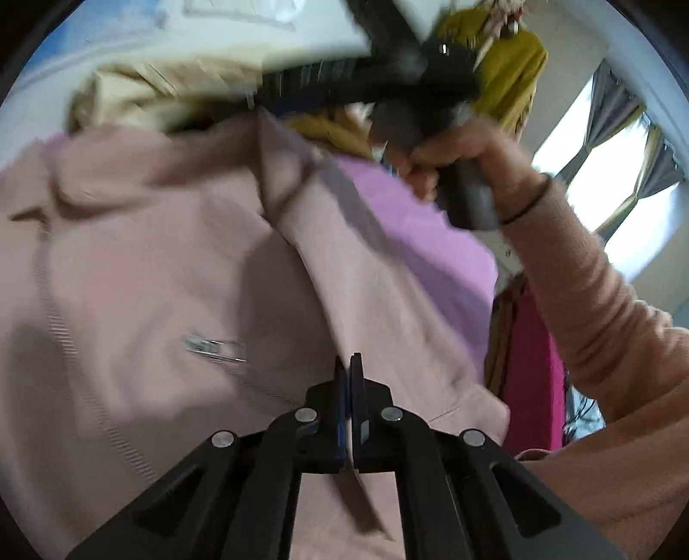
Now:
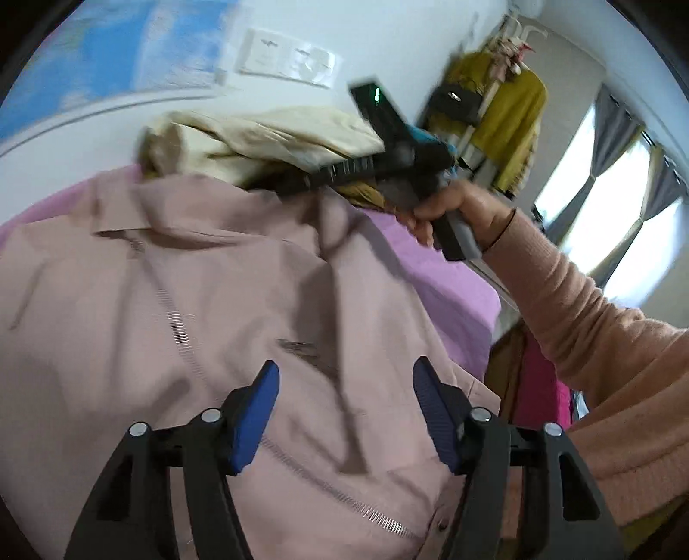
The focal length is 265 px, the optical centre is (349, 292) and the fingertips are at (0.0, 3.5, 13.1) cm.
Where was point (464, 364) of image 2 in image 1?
[465, 354]
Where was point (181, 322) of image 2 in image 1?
[61, 322]
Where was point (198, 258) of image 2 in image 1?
[97, 227]
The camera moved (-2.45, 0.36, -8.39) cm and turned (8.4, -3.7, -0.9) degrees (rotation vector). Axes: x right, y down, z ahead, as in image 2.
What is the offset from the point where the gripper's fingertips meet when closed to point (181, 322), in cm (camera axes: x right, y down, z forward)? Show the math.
Match in image 1: (61, 322)
Lens distortion: too large to triangulate
Depth ~ 15.9 cm
Right of the camera ~ -11.8 cm
Down from the camera ~ 2.1 cm
From the fingertips = (right, down, depth) - fingertips = (-11.8, 2.1, 15.9) - (0.0, 3.5, 13.1) = (-11.8, -1.4, 2.8) cm
Would closing now pinch that exact spot? no
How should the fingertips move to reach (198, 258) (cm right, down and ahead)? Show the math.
Match in image 1: (97, 227)
Lens distortion: too large to triangulate
Depth ~ 19.3 cm
Right of the camera ~ -12.6 cm
Down from the camera ~ -2.8 cm
From the fingertips = (right, down, depth) - fingertips = (-12.6, -2.8, 19.3) - (0.0, 3.5, 13.1) = (-12.6, -6.3, 6.2) cm
Would closing now pinch that exact spot? no
